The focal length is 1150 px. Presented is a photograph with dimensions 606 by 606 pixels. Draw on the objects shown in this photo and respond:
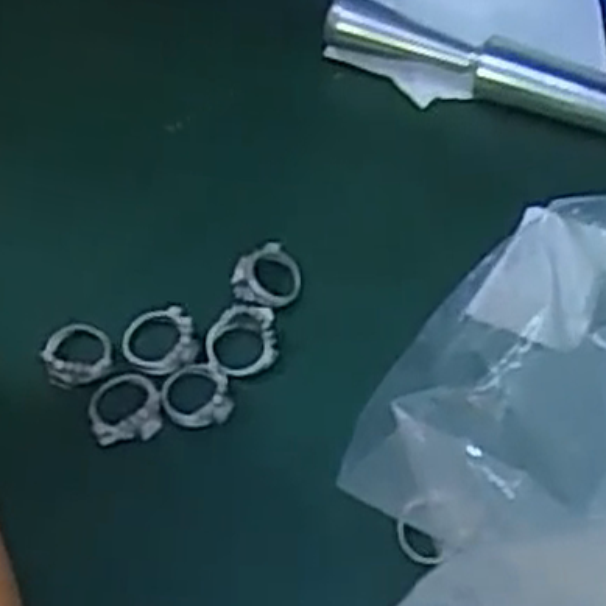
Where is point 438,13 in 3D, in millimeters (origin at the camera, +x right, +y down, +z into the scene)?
(54, -116, 453)

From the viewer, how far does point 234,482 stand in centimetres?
35.1

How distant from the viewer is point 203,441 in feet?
1.200

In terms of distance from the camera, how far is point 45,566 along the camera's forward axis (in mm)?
336

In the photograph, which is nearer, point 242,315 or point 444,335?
point 444,335

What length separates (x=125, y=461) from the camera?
0.362 metres

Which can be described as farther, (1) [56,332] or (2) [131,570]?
(1) [56,332]

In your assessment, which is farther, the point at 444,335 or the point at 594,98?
the point at 594,98

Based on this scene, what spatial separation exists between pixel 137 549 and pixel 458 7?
9.65 inches

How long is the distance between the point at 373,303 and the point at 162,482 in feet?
0.322

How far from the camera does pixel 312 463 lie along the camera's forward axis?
1.149 ft

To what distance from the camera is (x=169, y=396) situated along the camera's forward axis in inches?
14.67

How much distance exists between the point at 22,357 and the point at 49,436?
30mm

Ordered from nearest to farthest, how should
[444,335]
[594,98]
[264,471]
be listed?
[444,335] → [264,471] → [594,98]

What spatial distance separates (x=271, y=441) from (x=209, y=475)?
0.86 inches

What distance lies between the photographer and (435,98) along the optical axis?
1.456ft

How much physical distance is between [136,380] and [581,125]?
0.193 meters

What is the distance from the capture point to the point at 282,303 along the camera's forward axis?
391 millimetres

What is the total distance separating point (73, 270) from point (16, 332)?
29mm

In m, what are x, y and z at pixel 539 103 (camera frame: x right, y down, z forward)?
(0.090, -0.076, 0.430)

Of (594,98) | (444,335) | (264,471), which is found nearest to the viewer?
(444,335)

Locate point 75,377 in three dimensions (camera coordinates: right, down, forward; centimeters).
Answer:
(-7.2, 2.3, 37.4)

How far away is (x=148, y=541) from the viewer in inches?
13.39
